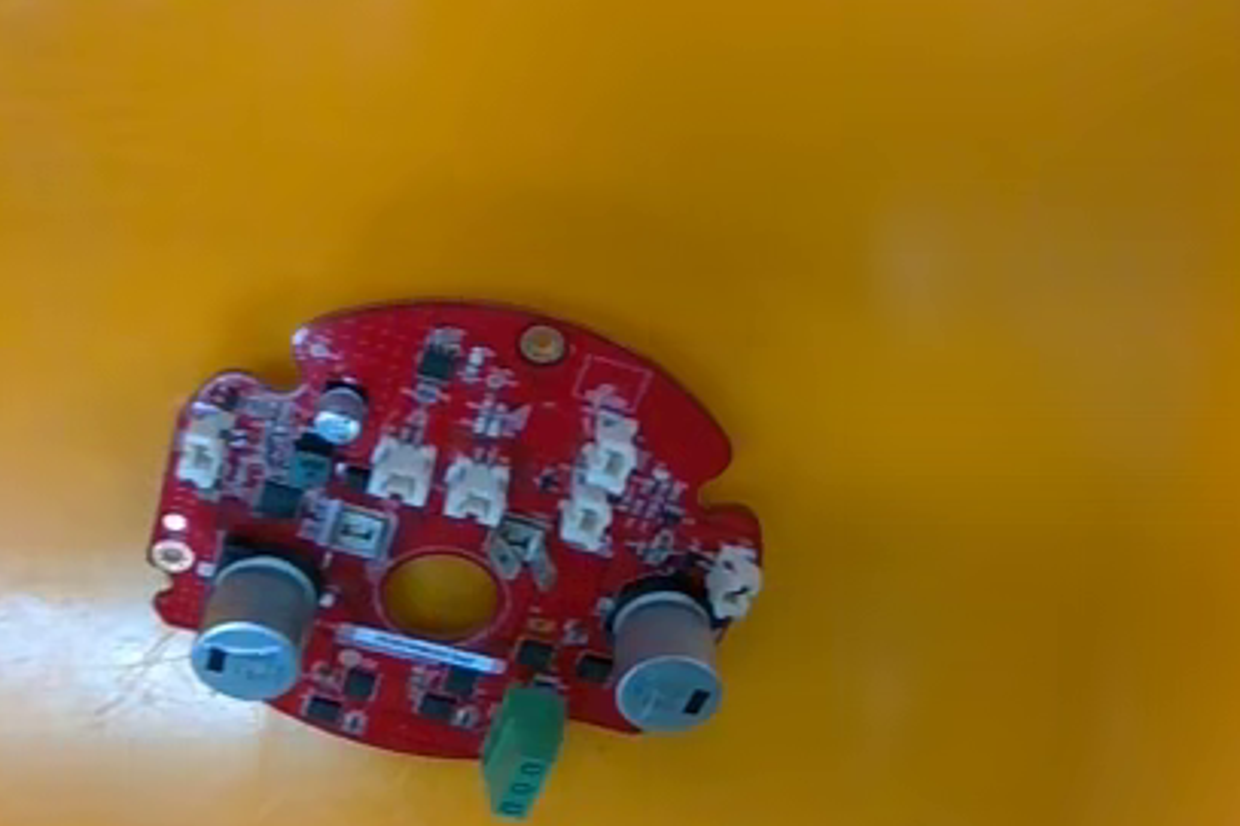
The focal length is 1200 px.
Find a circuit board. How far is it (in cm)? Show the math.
Location: (452, 544)
Edge pixels: (178, 416), (717, 642)
Size in the image = √((717 − 178)² + (642 − 416)²) = 584 px
Actual size ≈ 8.9 cm
Distance = focal length × actual size / size in the image = 1200 × 8.9 / 584 = 18.3 cm
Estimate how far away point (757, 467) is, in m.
0.195
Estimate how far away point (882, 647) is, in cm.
21.0
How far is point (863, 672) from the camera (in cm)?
21.2
